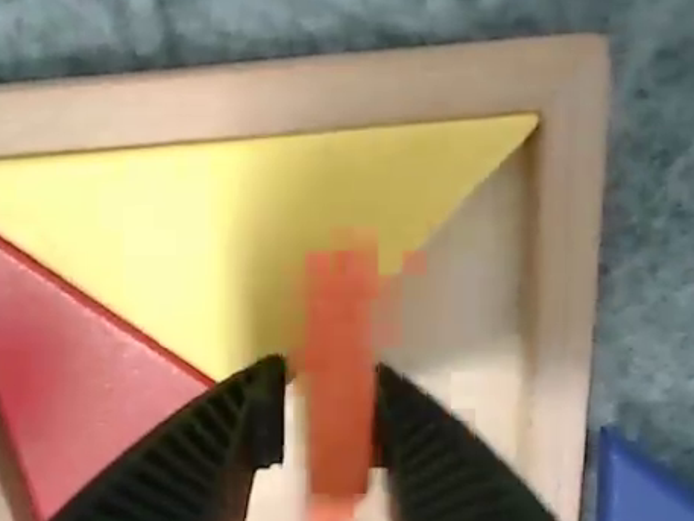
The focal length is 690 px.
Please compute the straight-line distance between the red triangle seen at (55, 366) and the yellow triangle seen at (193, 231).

41mm

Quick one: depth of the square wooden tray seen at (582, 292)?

114mm

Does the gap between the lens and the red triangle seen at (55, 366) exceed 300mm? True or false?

false

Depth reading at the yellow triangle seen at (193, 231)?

117mm

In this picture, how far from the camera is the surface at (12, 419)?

136mm

